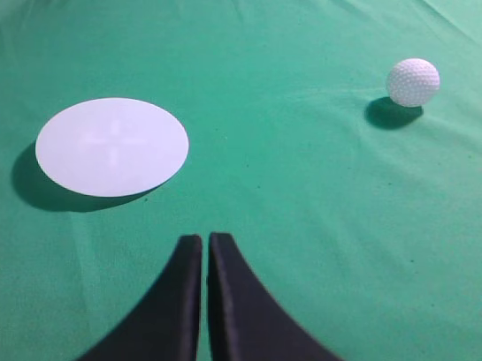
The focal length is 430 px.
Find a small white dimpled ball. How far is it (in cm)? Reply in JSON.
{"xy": [414, 81], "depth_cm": 34.4}
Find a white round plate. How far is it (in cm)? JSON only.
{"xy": [105, 147], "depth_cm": 34.6}
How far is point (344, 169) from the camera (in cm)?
32.0
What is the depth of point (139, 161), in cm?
33.4
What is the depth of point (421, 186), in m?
0.302
